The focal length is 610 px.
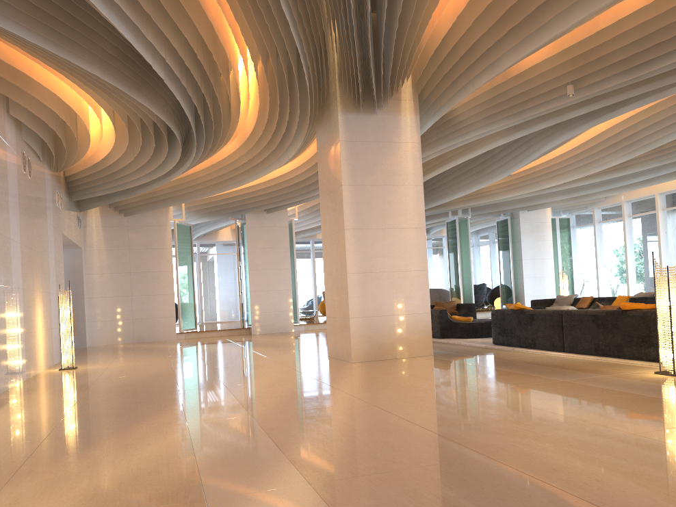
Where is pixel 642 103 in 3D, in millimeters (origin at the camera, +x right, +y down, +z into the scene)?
(4518, -2219, 8974)

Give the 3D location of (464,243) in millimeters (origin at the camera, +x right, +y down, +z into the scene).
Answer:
(4296, -344, 20442)

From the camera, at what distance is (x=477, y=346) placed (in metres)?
9.77

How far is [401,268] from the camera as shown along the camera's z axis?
8737mm

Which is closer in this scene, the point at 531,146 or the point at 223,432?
the point at 223,432

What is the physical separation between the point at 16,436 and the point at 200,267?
20.3 metres

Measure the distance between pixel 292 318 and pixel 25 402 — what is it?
11691 millimetres

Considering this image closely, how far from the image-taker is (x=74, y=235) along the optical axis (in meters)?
14.8

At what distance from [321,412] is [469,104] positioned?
6553 millimetres

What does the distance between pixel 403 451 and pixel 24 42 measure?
563 cm

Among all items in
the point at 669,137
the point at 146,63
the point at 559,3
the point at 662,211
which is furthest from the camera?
the point at 662,211

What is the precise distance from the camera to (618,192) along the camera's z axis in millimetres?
17475

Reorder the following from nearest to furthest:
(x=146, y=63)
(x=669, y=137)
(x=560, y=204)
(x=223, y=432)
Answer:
(x=223, y=432), (x=146, y=63), (x=669, y=137), (x=560, y=204)

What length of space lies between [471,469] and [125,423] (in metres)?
3.03

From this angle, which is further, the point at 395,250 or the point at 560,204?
the point at 560,204

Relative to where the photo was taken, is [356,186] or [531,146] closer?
[356,186]

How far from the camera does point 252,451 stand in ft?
12.1

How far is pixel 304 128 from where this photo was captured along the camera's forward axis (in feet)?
31.7

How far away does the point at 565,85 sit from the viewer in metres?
8.47

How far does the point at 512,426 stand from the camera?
392 cm

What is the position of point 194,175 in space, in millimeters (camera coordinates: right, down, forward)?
(-3274, -1775, 14126)

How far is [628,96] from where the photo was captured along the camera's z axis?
8.53m

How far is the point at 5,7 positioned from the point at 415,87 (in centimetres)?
534
